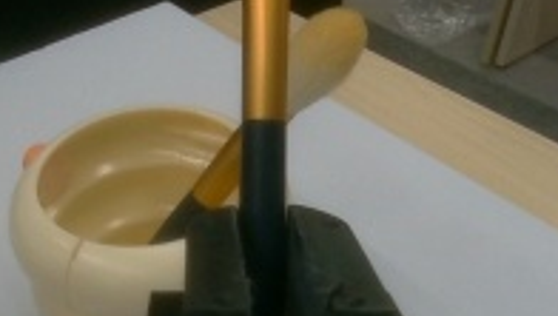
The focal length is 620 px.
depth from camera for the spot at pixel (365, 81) 48.9cm
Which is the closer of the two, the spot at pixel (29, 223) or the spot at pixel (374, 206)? the spot at pixel (29, 223)
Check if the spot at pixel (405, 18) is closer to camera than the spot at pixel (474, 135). no
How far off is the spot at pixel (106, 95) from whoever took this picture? 42.9cm
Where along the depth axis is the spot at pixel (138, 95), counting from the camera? 43.0cm
